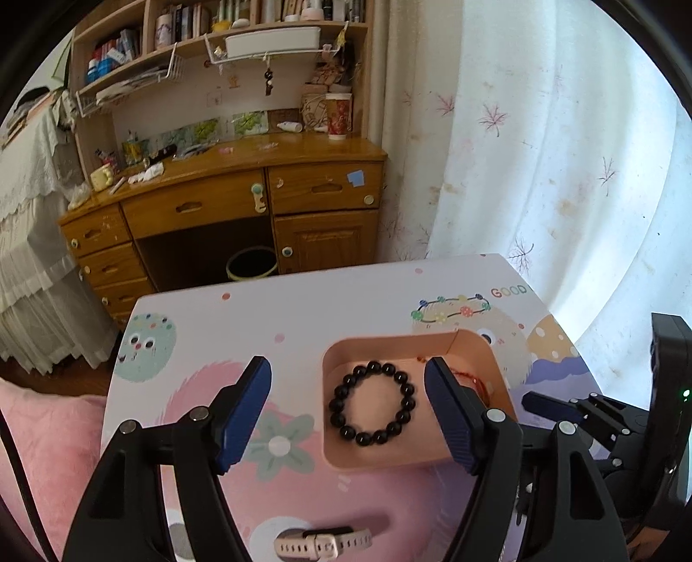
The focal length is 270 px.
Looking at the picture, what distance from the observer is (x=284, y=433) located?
0.227m

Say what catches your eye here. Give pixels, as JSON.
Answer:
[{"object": "pale pink watch", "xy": [322, 544]}]

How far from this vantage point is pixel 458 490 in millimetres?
182

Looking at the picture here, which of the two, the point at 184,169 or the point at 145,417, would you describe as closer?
the point at 145,417

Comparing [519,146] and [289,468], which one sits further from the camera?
[519,146]

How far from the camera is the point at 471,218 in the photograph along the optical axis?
0.465 metres

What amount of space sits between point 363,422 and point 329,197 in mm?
657

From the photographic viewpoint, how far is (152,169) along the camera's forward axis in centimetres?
60.7

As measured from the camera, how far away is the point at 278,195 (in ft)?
2.327

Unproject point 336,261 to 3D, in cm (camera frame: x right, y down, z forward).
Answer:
(-2.7, -10.9, 91.3)

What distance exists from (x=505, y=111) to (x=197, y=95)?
117.0 centimetres

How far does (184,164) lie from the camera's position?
67.6 cm

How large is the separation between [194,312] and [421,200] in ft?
1.721

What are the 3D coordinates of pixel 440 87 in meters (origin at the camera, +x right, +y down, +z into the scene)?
(0.196, -0.425, 0.400)

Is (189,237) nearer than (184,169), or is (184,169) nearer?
(184,169)

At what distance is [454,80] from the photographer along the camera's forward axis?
359 mm

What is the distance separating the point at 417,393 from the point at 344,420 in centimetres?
8.4

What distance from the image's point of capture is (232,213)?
712mm
